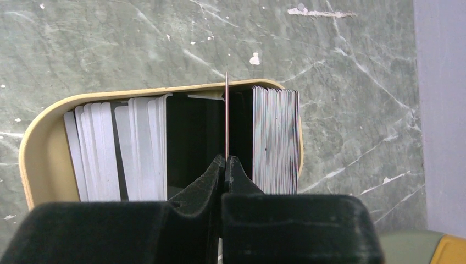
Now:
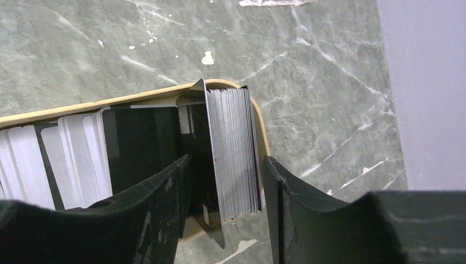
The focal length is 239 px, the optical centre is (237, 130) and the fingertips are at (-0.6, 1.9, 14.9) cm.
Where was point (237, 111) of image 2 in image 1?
[284, 111]
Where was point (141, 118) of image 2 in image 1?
[195, 107]
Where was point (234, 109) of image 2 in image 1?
[282, 109]
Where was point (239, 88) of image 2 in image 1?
[287, 88]
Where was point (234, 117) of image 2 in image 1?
[281, 117]
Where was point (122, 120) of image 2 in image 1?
[180, 107]
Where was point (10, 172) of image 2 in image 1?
[88, 141]
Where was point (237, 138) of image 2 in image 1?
[281, 135]
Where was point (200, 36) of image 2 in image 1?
[251, 38]
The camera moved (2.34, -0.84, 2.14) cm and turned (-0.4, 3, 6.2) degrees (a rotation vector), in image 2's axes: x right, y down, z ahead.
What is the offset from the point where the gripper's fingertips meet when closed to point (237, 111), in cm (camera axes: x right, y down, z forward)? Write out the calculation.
Same point in image 1: (284, 111)
Lens distortion: small
Without the rotation = (284, 111) rotated by (0.4, -3, -6.2) degrees = (269, 105)
Disparity in x = 269 - 237 = 32 px
Pixels from centre = 269 - 237 = 32 px
Depth = (focal length * move right - pixels from centre * move ahead) / disparity = (239 * 2.34 - 32 * 2.14) / 32 = (559.26 - 68.48) / 32 = 490.78 / 32 = 15.3 cm
Right of the camera = (x - centre x) * depth / focal length = (237 - 237) * 15.3 / 239 = 0.0 cm
Down from the camera = (y - centre y) * depth / focal length = (111 - 130) * 15.3 / 239 = -1.2 cm
From the fingertips = (right, down, depth) - fingertips = (0.0, -1.2, 15.3) - (-0.6, 1.9, 14.9) = (0.6, -3.1, 0.4) cm
Between the fingers? no
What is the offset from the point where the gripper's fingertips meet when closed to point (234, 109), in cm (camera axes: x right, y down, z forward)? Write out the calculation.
Same point in image 1: (282, 109)
Lens distortion: small
Without the rotation = (282, 109) rotated by (0.4, -3, -6.2) degrees = (267, 103)
Disparity in x = 267 - 234 = 33 px
Pixels from centre = 267 - 237 = 30 px
Depth = (focal length * move right - pixels from centre * move ahead) / disparity = (239 * 2.34 - 30 * 2.14) / 33 = (559.26 - 64.2) / 33 = 495.06 / 33 = 15.0 cm
Right of the camera = (x - centre x) * depth / focal length = (234 - 237) * 15.0 / 239 = -0.2 cm
Down from the camera = (y - centre y) * depth / focal length = (109 - 130) * 15.0 / 239 = -1.3 cm
From the fingertips = (right, down, depth) - fingertips = (-0.2, -1.3, 15.0) - (-0.6, 1.9, 14.9) = (0.4, -3.2, 0.1) cm
Between the fingers? no
